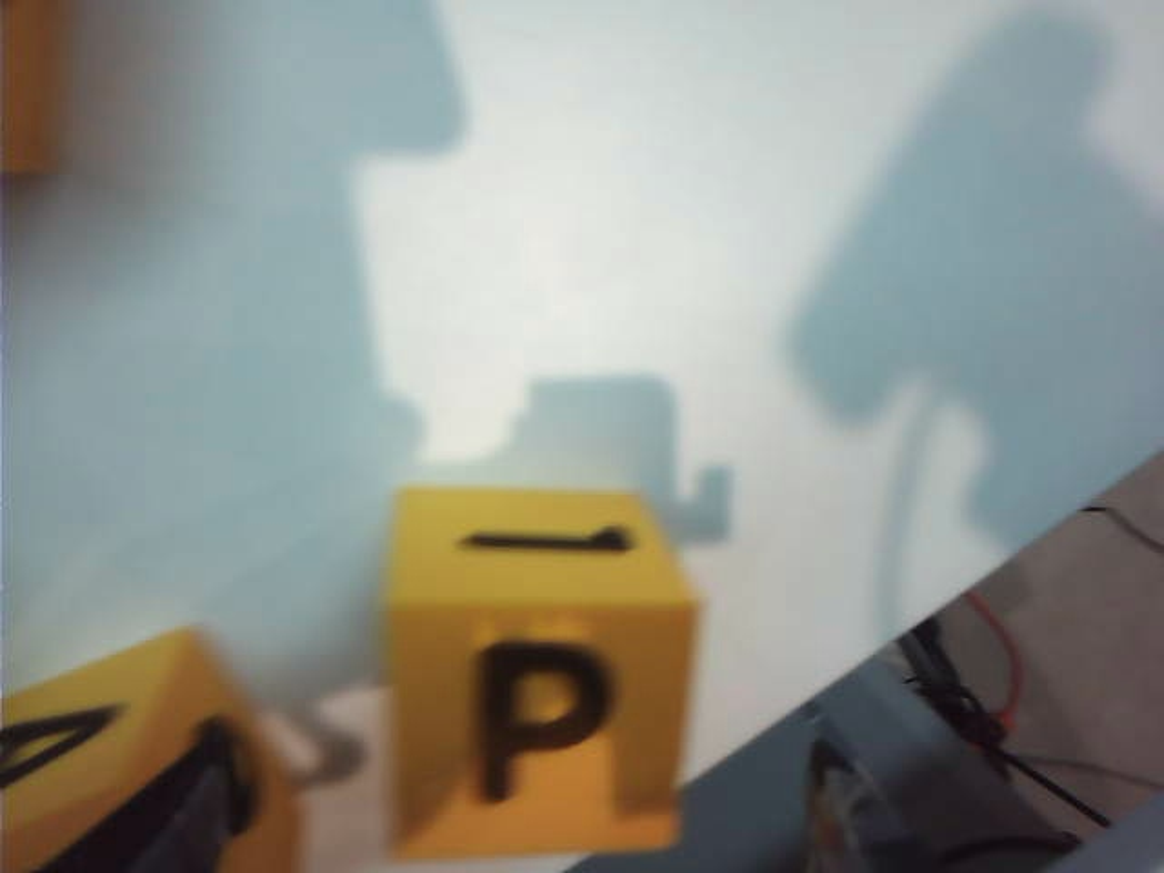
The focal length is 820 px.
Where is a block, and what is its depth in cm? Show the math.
Pixel: (539, 608)
Edge pixels: (390, 672), (688, 672)
Size in pixels = 688 - 390 = 298 px
Physical size: about 4.8 cm
Distance from the camera = focal length * physical size / size in pixels = 820 * 4.8 / 298 = 13.2 cm
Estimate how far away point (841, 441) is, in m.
0.185
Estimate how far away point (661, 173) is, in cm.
15.9
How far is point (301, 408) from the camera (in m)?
0.162
